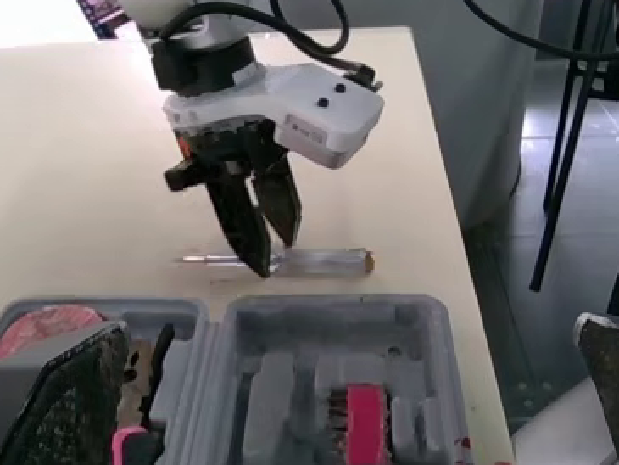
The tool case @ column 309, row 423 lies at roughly 29.8 cm from the camera.
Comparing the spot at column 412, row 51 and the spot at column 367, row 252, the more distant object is the spot at column 412, row 51.
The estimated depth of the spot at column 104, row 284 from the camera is 39.3 cm.
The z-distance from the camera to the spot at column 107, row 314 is 35.6 cm.
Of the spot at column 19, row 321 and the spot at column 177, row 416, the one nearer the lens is the spot at column 177, row 416.
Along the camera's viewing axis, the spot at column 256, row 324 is 34.8 cm out.
